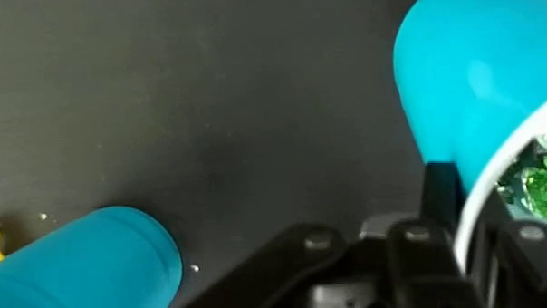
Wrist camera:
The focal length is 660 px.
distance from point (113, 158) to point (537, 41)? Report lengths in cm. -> 24.9 cm.
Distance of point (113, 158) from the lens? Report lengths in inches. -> 13.9 in.
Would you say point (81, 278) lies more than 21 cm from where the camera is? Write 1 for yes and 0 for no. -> 1
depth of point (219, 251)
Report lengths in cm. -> 35.1 cm.
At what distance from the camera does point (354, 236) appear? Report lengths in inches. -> 12.7 in.
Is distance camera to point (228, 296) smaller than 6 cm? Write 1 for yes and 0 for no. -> 0
